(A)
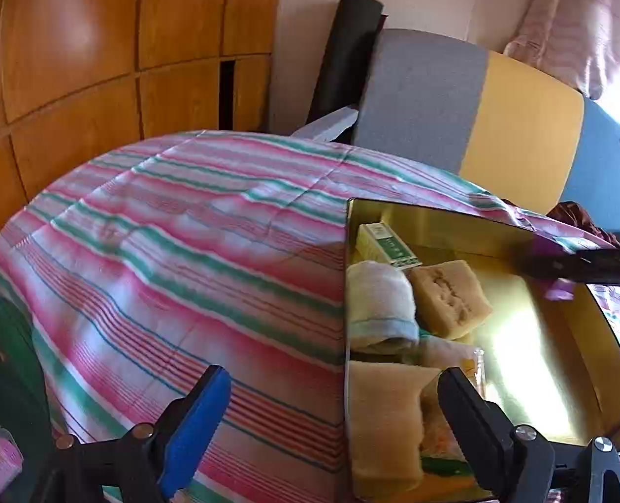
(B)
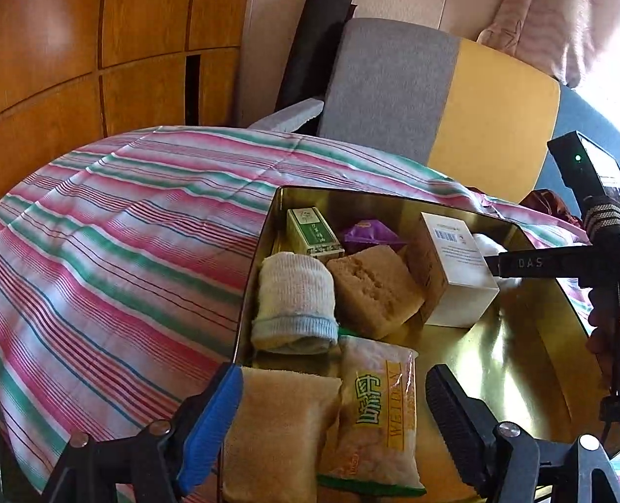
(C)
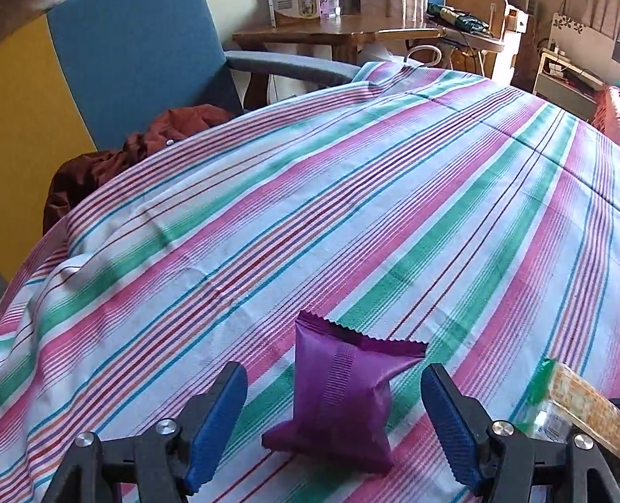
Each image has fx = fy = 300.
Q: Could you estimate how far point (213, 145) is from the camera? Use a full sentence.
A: In camera coordinates, point (213, 145) has a depth of 25.6 centimeters.
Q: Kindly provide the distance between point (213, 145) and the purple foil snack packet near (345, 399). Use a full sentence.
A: The vector from point (213, 145) to the purple foil snack packet near (345, 399) has a length of 24.0 centimeters.
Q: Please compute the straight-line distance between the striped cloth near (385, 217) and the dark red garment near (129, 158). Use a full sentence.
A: As the crow flies, the striped cloth near (385, 217) to the dark red garment near (129, 158) is 34.3 centimeters.
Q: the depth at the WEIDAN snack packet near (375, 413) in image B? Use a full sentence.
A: The WEIDAN snack packet near (375, 413) in image B appears at a camera distance of 14.1 centimeters.
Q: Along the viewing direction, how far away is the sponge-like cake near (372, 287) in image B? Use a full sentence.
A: The image puts the sponge-like cake near (372, 287) in image B at a depth of 22.0 centimeters.
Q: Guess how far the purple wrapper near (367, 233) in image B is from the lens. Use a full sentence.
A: The purple wrapper near (367, 233) in image B has a depth from the camera of 26.2 centimeters.
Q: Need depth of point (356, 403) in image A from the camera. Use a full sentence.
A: The distance from the camera to point (356, 403) in image A comes out to 14.1 centimeters.
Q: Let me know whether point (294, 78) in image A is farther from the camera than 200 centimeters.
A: No.
